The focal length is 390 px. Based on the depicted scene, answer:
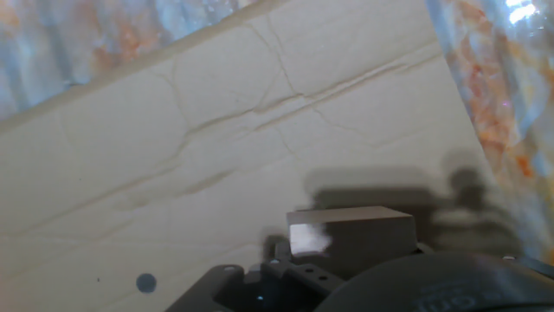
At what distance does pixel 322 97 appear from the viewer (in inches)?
13.00

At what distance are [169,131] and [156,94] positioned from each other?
0.107 feet

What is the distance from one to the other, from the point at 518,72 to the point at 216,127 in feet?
0.853

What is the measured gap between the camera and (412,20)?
32.3cm

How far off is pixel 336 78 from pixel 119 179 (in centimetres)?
20.5

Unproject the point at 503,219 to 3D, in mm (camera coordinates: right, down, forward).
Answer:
(187, 52, 333)

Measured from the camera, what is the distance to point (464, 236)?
333mm

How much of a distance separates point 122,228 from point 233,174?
10.7 cm

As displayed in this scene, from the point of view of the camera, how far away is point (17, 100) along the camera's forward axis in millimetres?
342

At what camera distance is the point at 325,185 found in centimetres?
33.4

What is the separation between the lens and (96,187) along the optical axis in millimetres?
338

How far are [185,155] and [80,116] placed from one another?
9.4 centimetres

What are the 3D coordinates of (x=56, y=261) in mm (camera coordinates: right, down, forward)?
(-196, 90, 341)

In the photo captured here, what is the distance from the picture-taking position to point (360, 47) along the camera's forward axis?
0.326 meters

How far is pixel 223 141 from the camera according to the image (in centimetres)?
33.4

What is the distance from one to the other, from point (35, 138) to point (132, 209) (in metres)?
0.102

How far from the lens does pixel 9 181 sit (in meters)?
0.338

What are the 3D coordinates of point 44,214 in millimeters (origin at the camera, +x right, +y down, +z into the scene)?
(-206, 49, 339)
